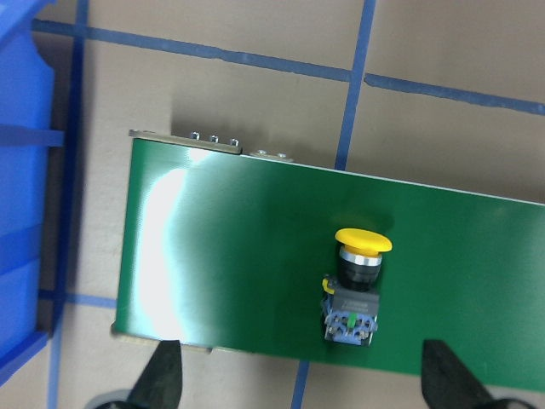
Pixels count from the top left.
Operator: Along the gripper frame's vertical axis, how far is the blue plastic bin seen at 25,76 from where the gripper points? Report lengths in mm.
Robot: Move 139 mm up.
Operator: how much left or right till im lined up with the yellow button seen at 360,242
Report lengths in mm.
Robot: Maybe 49 mm right.
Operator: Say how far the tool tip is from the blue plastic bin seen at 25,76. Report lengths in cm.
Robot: Estimated at 28.1 cm.
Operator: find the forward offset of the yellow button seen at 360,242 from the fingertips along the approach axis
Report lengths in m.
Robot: Something like 0.125 m.
